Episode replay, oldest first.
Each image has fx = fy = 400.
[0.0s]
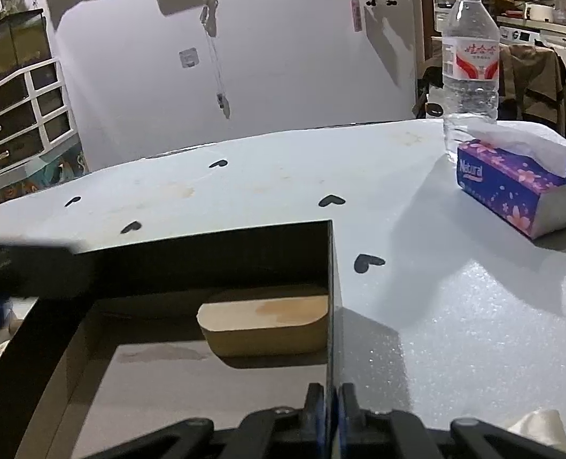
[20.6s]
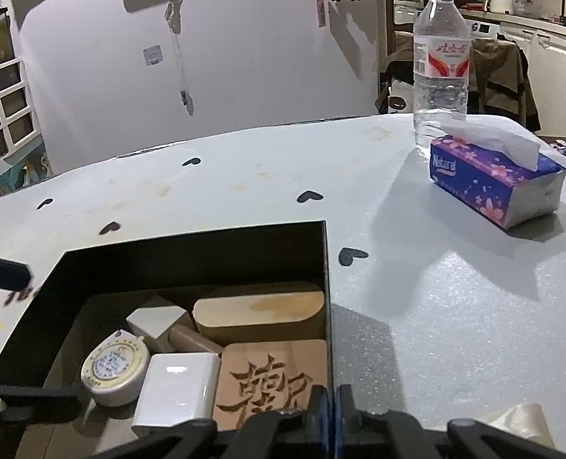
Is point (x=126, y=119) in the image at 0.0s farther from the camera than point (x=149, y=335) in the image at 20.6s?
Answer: Yep
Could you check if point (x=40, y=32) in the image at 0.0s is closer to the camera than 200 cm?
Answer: Yep
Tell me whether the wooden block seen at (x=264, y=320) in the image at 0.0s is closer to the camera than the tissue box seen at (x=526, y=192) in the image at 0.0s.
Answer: Yep
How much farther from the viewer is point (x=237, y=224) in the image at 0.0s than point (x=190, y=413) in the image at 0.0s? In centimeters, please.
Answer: ~18.8 cm
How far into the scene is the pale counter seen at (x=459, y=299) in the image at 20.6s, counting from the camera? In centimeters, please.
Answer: ~25.8 cm
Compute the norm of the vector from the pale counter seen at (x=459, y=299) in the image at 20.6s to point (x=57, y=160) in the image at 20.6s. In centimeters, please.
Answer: ~136.5 cm
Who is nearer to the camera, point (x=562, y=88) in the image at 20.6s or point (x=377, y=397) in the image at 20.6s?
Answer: Point (x=377, y=397) in the image at 20.6s
